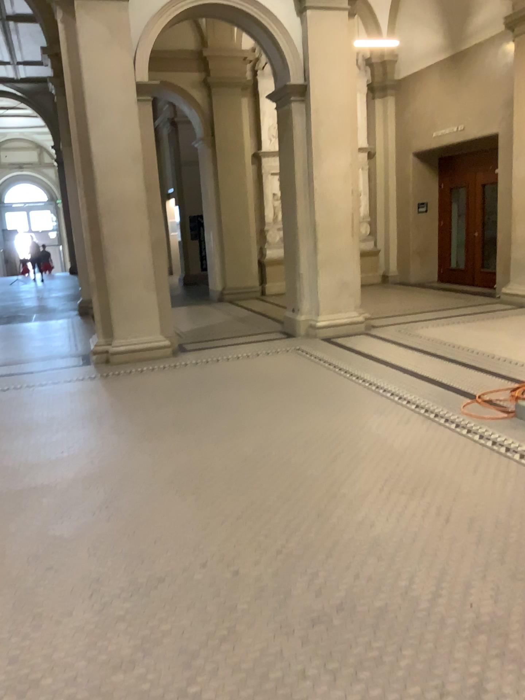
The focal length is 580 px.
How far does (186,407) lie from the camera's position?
498 centimetres

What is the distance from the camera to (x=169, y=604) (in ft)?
7.87

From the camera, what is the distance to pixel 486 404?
4.56 metres

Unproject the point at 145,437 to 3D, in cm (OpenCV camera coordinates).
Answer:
(-86, 71, 433)

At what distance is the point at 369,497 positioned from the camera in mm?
3227

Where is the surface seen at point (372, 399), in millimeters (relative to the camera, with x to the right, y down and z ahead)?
(930, 479, 4910)

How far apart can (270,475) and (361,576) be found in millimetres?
1145

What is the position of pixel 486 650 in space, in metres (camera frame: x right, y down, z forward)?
(0.80, 1.09, 2.06)

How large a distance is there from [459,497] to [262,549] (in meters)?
1.15

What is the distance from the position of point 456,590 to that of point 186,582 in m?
1.14

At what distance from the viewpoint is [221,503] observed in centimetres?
326

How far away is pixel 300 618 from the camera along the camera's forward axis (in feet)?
7.46

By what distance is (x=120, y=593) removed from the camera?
8.15 feet

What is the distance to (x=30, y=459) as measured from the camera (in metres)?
4.02

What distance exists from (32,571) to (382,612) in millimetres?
1577

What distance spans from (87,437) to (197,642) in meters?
2.48

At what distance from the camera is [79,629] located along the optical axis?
227cm
